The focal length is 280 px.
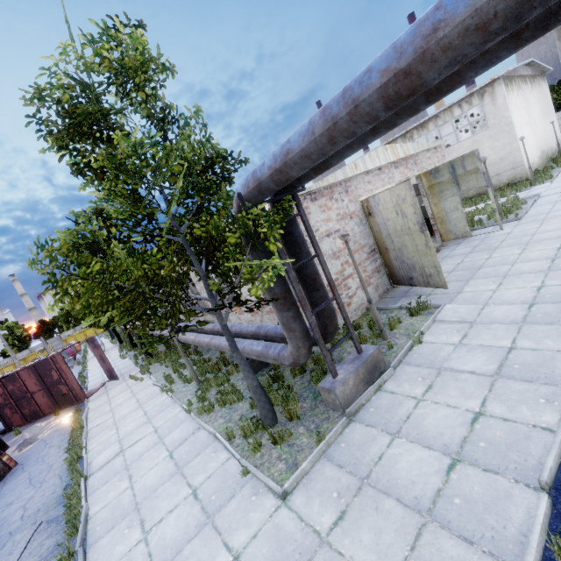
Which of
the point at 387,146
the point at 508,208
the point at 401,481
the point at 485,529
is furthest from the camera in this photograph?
the point at 508,208

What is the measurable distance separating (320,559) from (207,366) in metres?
8.66

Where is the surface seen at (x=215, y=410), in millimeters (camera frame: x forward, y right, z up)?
(8586, -1999, -3984)

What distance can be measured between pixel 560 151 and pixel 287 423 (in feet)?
114

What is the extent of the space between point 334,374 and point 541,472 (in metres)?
3.53

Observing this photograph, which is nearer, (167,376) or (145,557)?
(145,557)

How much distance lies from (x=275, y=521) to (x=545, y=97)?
138ft

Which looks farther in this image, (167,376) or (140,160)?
(167,376)

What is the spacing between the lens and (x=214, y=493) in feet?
18.0

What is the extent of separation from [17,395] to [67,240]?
9.26 m

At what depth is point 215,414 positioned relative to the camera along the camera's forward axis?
27.5ft

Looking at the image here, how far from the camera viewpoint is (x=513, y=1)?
6.89ft

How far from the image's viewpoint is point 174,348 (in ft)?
56.4

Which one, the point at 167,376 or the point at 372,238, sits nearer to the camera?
the point at 372,238

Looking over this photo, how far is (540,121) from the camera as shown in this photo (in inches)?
1016

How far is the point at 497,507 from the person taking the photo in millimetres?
3418

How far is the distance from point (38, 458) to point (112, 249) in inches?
408

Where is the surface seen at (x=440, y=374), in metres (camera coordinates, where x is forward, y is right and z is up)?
(5.96, 3.40, -2.00)

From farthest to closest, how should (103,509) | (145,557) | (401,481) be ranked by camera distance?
1. (103,509)
2. (145,557)
3. (401,481)

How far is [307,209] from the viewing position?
9.85 m

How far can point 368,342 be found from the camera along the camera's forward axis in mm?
8125

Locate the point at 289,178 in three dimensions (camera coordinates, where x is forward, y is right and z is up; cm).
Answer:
(467, 15, 170)

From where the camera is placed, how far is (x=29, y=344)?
6381 centimetres
